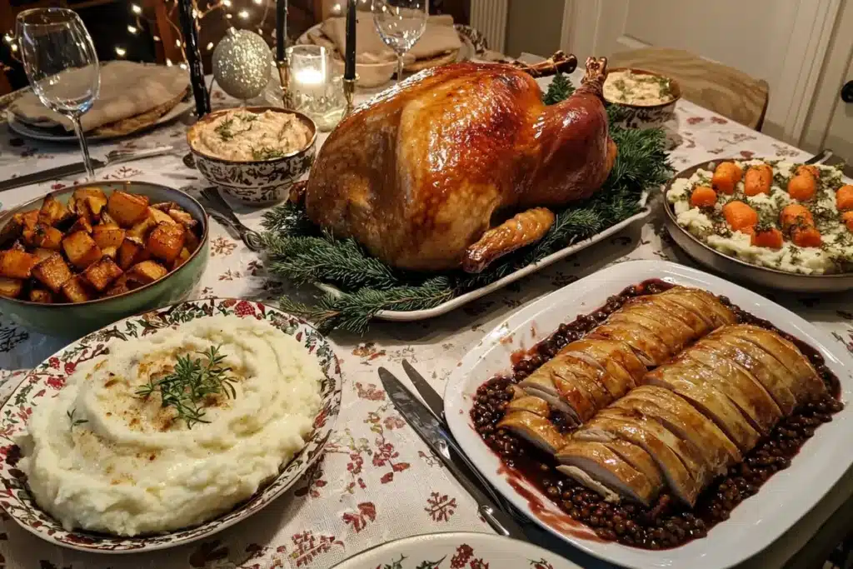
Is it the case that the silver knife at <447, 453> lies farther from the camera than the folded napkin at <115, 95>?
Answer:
no
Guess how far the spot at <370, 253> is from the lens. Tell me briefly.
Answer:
I'd estimate 87.7 centimetres.
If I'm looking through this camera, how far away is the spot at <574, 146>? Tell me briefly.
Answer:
That's 91.1 centimetres.
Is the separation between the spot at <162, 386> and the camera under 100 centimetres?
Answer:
yes
